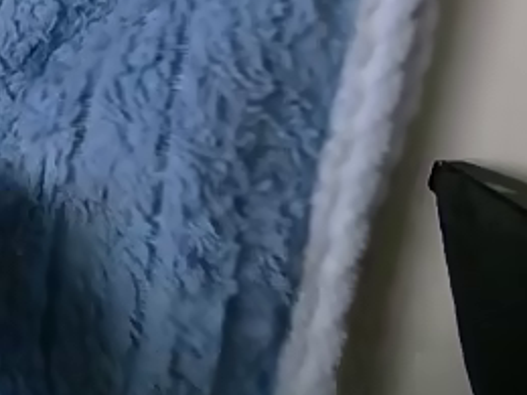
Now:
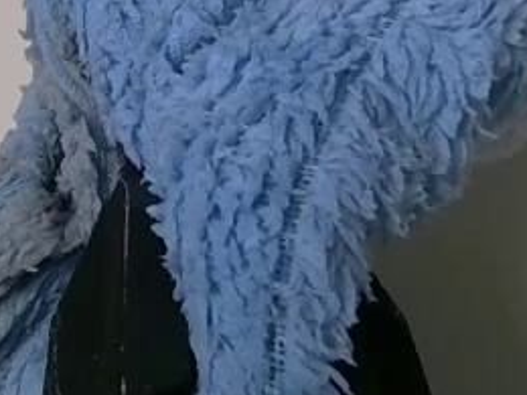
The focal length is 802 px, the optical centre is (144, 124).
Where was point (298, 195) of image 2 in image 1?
moved
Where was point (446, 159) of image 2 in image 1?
moved
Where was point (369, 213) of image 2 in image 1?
moved
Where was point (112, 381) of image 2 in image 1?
on the gripper
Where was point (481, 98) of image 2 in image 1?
moved
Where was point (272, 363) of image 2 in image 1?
moved
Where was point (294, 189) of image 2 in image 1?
moved
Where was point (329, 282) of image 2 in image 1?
moved
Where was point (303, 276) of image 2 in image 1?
moved
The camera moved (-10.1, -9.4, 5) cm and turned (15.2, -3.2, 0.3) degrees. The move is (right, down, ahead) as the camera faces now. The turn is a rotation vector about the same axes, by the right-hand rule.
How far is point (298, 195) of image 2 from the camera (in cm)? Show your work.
Same point in image 1: it moved, so can't triangulate
Depth ~ 8.7 cm
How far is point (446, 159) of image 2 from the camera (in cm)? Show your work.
Same point in image 1: it moved, so can't triangulate
Depth ~ 8.8 cm
